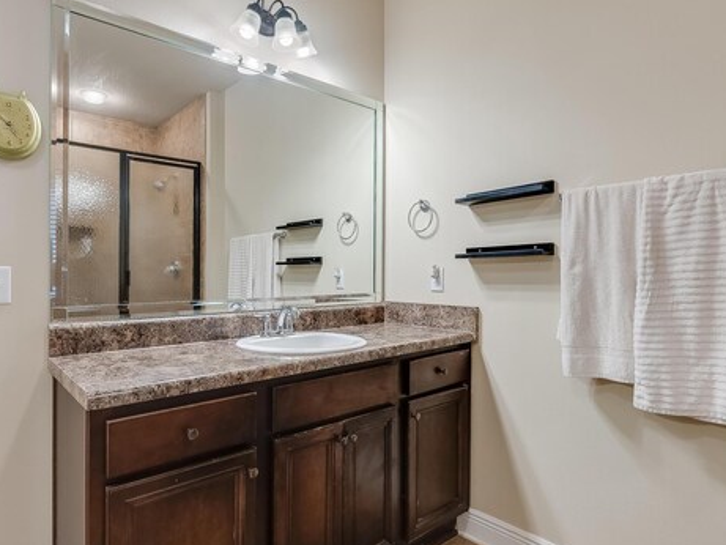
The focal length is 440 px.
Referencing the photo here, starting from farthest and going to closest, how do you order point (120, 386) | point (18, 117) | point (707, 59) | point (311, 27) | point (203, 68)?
1. point (311, 27)
2. point (203, 68)
3. point (707, 59)
4. point (18, 117)
5. point (120, 386)

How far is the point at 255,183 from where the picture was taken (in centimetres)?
202

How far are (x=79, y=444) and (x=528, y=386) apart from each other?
5.56 ft

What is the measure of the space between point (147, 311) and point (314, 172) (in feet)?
3.64

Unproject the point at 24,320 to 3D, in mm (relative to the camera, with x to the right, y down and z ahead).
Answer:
(-1073, 152, 1297)

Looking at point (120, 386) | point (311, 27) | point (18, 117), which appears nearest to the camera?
point (120, 386)

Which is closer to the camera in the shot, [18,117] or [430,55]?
[18,117]

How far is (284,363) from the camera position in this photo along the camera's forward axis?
4.41 ft

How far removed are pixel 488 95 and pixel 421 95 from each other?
0.39 m

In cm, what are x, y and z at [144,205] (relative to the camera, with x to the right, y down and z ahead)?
(-86, -26, 163)

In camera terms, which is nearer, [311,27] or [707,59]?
[707,59]

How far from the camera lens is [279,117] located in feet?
6.83

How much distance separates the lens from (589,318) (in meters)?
1.66

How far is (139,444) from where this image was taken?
1.05 metres

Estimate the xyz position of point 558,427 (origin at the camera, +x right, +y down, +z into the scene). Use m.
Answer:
(0.75, 0.60, 1.82)

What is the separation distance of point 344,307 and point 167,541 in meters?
1.30

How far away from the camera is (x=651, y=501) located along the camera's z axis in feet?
5.27

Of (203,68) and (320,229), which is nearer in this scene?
(203,68)

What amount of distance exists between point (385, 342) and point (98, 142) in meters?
1.30

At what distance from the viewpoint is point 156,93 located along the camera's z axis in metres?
1.64

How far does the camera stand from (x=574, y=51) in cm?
176

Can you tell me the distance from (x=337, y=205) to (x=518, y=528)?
1668 mm

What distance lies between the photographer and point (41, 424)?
4.35 ft
